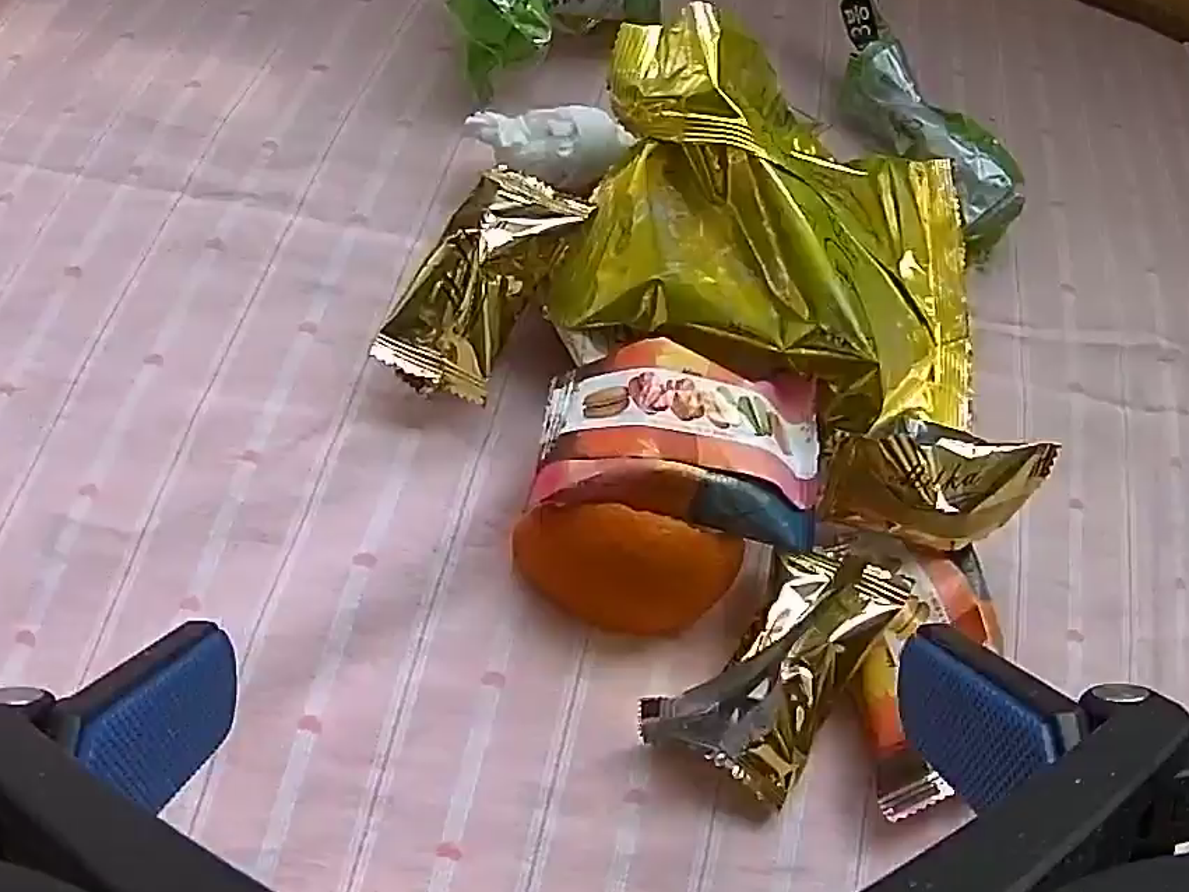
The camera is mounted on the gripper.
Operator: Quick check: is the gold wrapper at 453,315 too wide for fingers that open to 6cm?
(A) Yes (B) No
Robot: B
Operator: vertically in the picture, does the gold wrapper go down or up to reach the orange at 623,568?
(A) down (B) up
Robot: A
